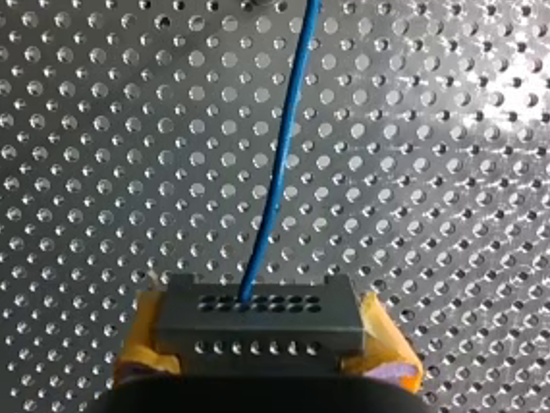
Input: Give the 3D distance separating the surface at x=134, y=307 and the surface at x=514, y=83. [cm]
Output: 27.8
Input: Could you check if the surface at x=134, y=307 is closer to the camera than 20 centimetres?
Output: No.
Input: What distance is the surface at x=26, y=87 from the camera at, in cm?
Output: 35.6
Input: Could you estimate how far the surface at x=136, y=53 is from the camera, in cm?
Output: 35.2
